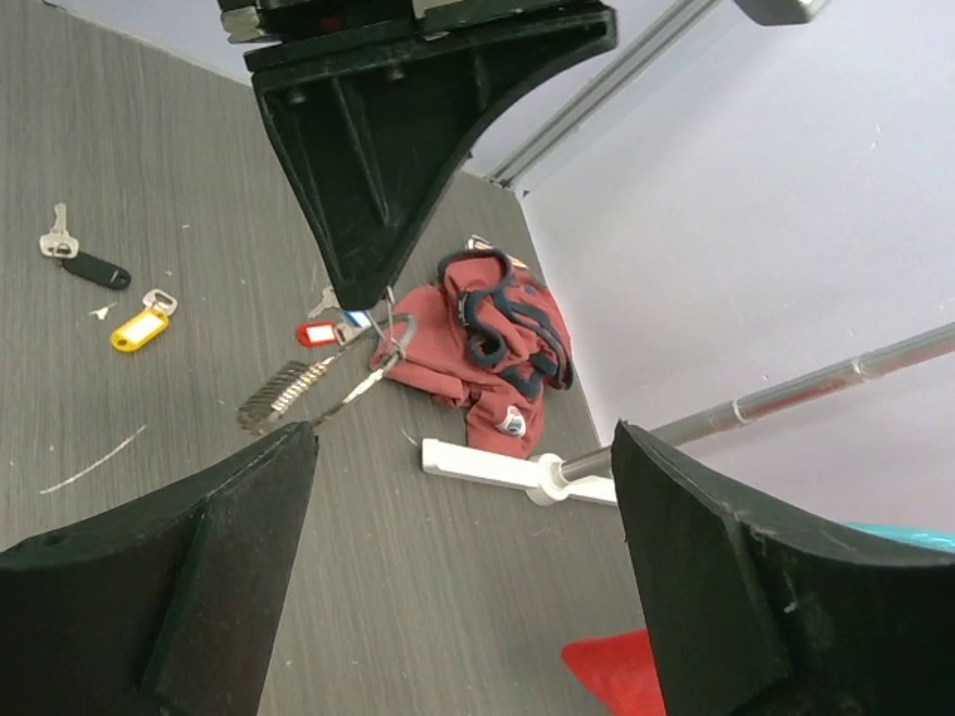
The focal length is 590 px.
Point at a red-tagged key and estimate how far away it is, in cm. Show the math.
Position in the image: (314, 334)
Edge pixels: (297, 334), (334, 334)
Span in the image = 334 - 297 = 37 px
True span ≈ 3.7 cm
Distance from the camera = focal length × true span / span in the image = 590 × 3.7 / 37 = 59.0 cm
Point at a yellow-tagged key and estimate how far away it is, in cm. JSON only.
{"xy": [151, 321], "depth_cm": 46.4}
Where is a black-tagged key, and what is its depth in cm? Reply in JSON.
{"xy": [84, 264], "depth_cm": 45.1}
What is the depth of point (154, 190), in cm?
52.5
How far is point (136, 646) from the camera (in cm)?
7.0
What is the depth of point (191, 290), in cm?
50.7
